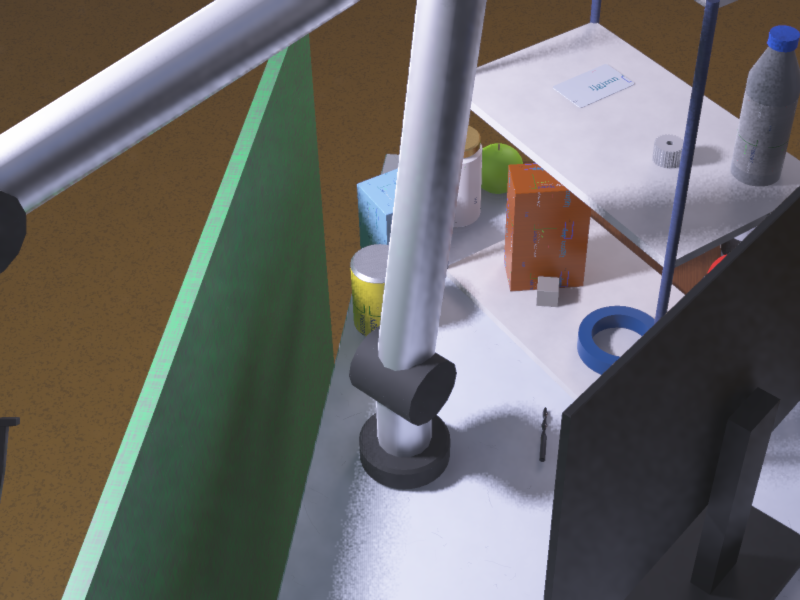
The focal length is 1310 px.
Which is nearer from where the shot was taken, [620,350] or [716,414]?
[716,414]

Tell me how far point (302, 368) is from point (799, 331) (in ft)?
3.11

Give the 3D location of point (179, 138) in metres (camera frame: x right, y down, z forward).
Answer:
(-0.547, -0.401, 3.257)

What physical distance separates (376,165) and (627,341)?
154.8cm

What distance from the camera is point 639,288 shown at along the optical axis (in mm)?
1776

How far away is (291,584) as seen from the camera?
1.46 meters

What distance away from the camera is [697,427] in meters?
1.19

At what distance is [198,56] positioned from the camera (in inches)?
42.38

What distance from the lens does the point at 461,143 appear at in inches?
51.02

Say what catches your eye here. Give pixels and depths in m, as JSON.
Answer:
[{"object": "gear", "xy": [667, 151], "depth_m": 1.454}, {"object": "card", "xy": [593, 85], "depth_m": 1.587}]

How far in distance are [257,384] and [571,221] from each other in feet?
1.54

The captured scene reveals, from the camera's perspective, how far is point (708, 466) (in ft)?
4.21

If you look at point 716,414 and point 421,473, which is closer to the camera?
point 716,414

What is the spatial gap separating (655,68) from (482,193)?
40.9 cm

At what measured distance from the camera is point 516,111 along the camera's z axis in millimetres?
1552

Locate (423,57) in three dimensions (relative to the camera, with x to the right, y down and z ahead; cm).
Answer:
(2.2, -22.8, 123.6)

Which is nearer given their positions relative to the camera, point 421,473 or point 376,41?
point 421,473

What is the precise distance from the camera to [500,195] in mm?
1947
